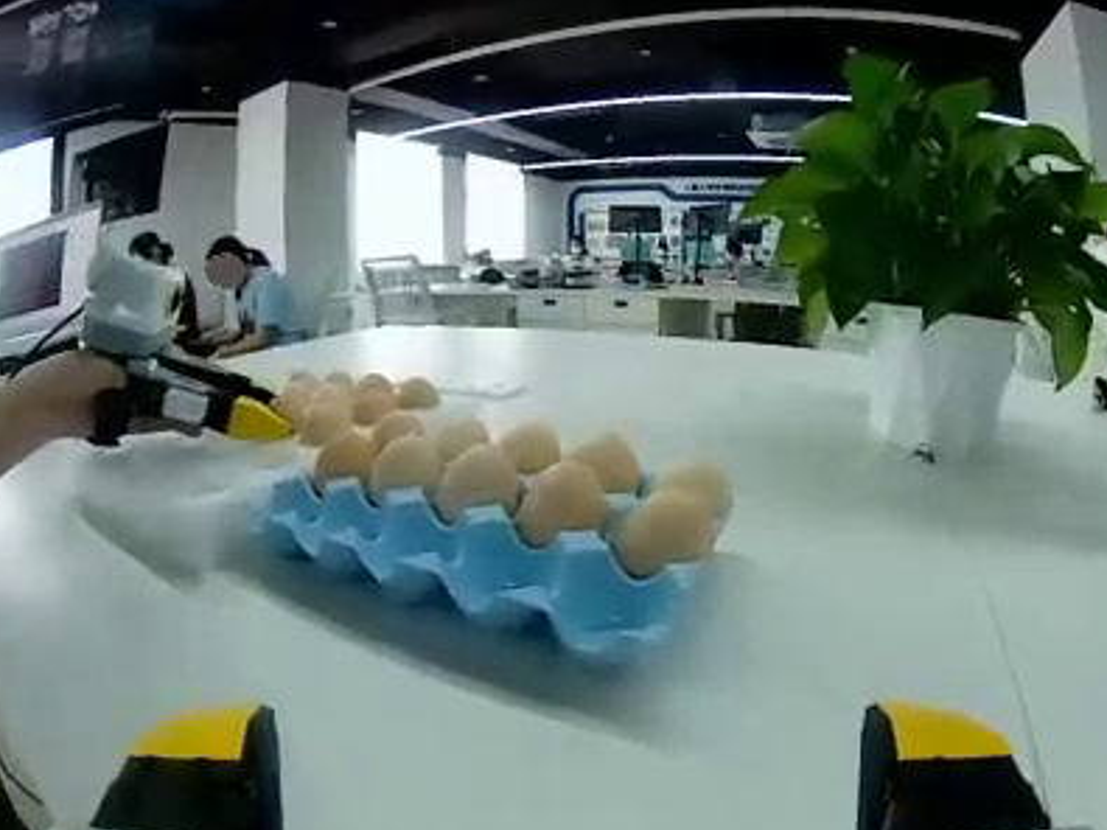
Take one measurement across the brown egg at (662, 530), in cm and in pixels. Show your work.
Actual span: about 4.3 cm
Endpoints: (614, 547), (709, 514)
Span in the image = sqrt((709 - 614)^2 + (547 - 514)^2) = 101 px
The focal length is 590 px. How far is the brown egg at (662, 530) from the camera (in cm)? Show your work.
Depth = focal length * actual span / span in the image = 590 * 4.3 / 101 = 25.1 cm
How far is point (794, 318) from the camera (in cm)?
336.9
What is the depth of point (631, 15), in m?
3.098
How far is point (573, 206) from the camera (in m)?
5.540
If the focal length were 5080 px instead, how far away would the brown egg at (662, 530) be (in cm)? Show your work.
Depth = focal length * actual span / span in the image = 5080 * 4.3 / 101 = 216.3 cm
